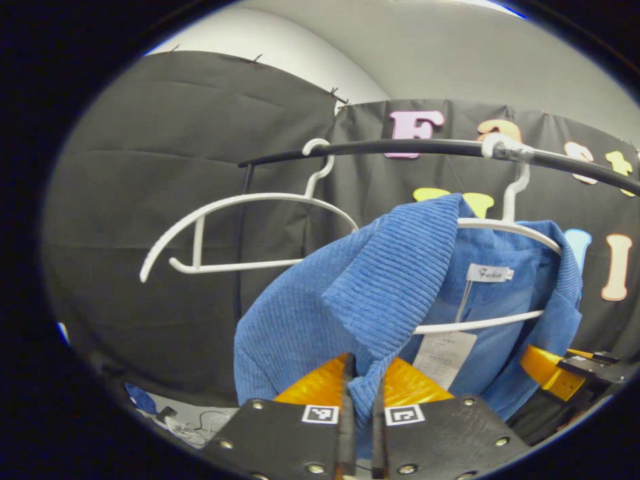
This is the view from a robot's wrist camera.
Tell me if point (358,311) is beyond 21cm from the camera.
Answer:
Nope.
does the camera sit more than 40cm from point (314,329)
Answer:
Nope.
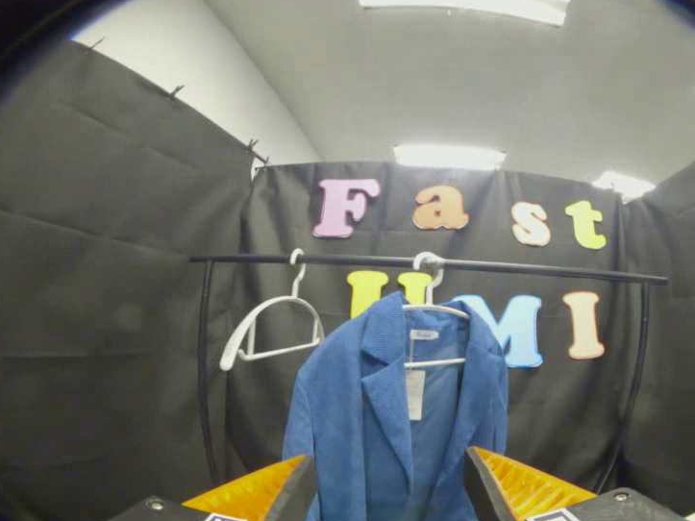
Tell me if point (186,243) is beyond 50cm from the camera.
Answer:
Yep.
does the camera sit more than 70cm from point (339,270)
Answer:
Yep.
